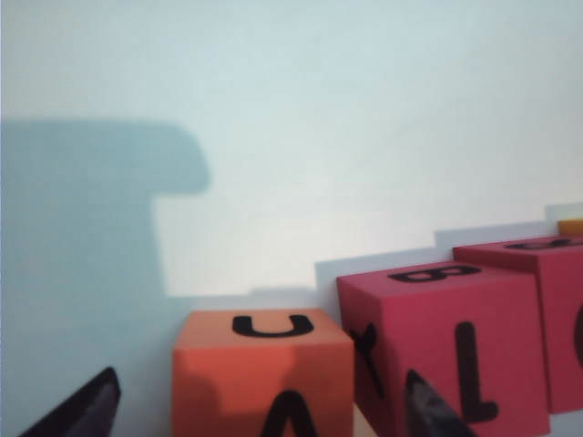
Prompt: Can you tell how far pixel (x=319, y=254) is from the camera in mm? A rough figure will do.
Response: 169

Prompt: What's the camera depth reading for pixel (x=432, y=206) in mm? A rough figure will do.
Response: 176

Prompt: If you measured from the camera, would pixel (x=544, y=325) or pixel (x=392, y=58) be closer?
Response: pixel (x=544, y=325)

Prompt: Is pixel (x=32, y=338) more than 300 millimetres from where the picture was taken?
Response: No

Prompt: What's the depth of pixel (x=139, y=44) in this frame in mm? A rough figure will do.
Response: 159

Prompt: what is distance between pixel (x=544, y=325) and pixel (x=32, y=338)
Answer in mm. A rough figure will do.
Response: 176

